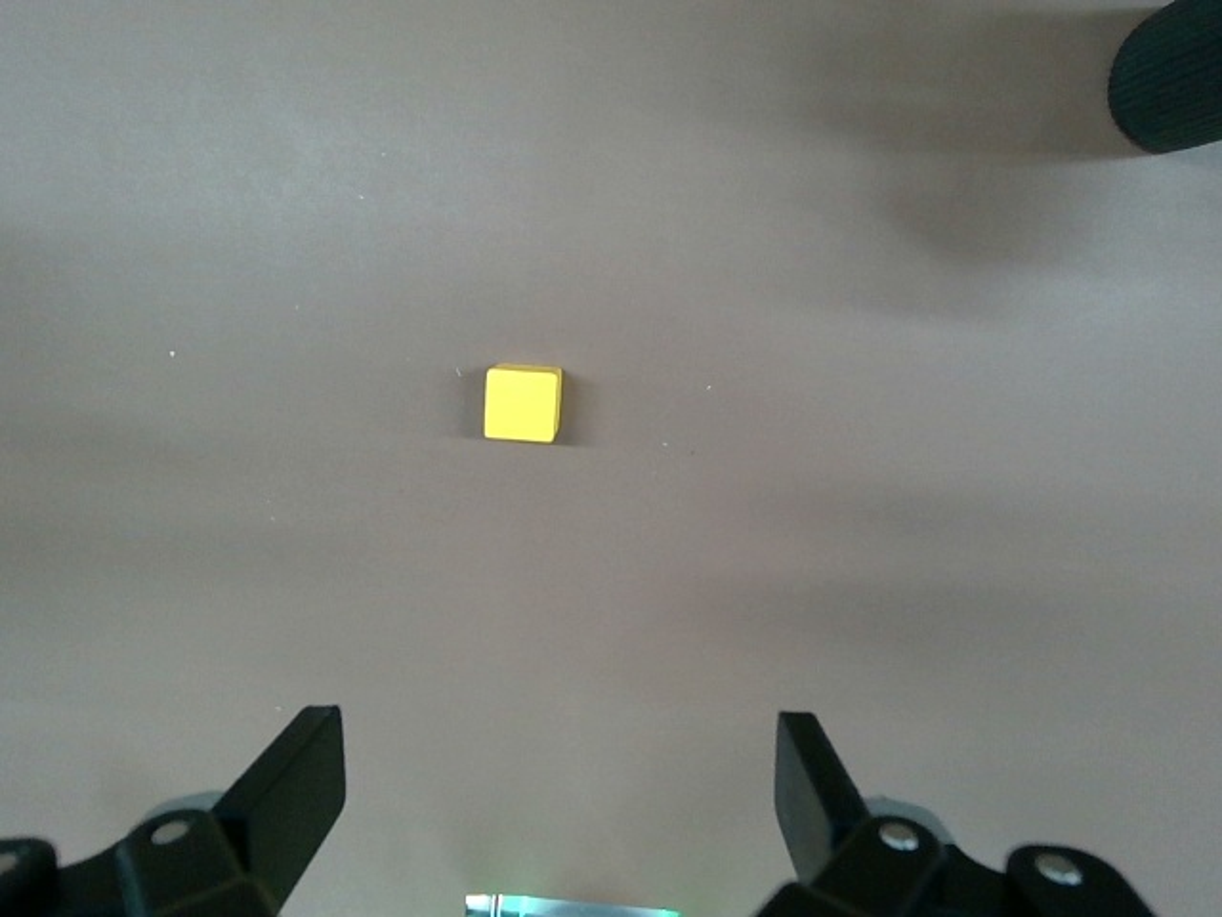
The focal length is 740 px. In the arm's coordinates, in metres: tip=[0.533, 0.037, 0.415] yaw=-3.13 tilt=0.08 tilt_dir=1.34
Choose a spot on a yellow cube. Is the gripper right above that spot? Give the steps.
Yellow cube: pixel (524, 392)
Where the gripper would land: (606, 436)
Error right in the picture ≈ -0.056 m
Error up in the picture ≈ 0.040 m
Picture right, in the arm's axes = (cos(yaw), sin(yaw)) = (cos(-3.13), sin(-3.13)) = (-1.000, -0.012)
Picture up, in the arm's axes = (-sin(yaw), cos(yaw)) = (0.012, -1.000)
Move = error right × picture right + error up × picture up = -0.056 × (-1.000, -0.012) + 0.040 × (0.012, -1.000) = (0.056, -0.039) m
Goal = tip + move = (0.533, 0.037) + (0.056, -0.039) = (0.589, -0.002) m
Length of the move = √(0.056² + (-0.039)²) = 0.068 m
Lined up (within 0.02 m)? 0.068 ≥ 0.02, so no
